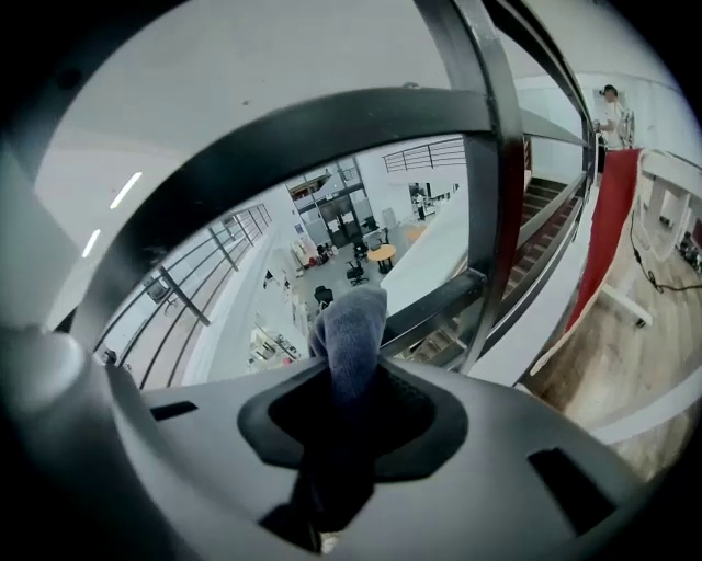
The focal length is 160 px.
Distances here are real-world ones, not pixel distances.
| line length pixel <294, 189> to pixel <451, 219> | 7.15 metres. |
| depth difference (pixel <419, 163> farther than pixel <432, 261>) | 3.13 metres. |
| depth difference (pixel <305, 251> farther than pixel <375, 276>) | 2.05 metres. |
| range to pixel <451, 219> | 2.30 metres. |
| pixel <294, 189> camera range | 7.05 metres. |
| distance camera to pixel <283, 238> | 7.50 metres. |
| 3D distance between pixel <419, 163> and pixel <305, 251> | 6.42 metres. |
